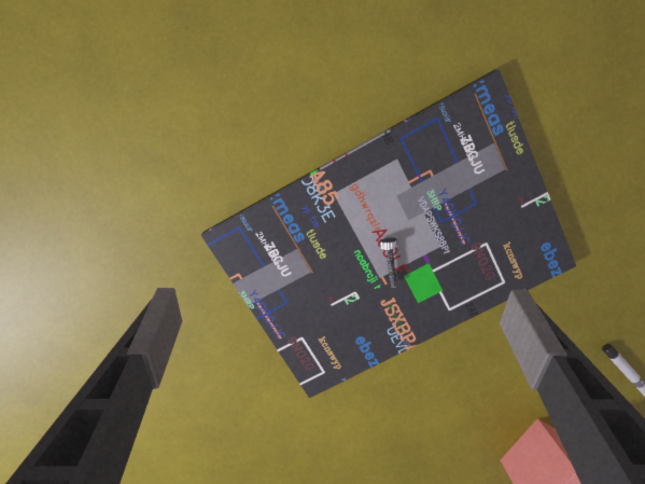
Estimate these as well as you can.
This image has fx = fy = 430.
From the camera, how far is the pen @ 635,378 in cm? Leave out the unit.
34.8
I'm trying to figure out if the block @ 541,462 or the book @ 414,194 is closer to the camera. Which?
book
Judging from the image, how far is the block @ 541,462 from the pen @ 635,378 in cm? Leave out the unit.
10.3
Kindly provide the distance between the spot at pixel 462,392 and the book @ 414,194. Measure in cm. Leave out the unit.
17.6
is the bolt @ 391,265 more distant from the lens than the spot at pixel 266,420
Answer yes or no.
No
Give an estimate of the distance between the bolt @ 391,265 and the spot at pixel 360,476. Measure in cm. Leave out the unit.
20.4
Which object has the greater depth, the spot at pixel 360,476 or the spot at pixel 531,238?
spot at pixel 360,476
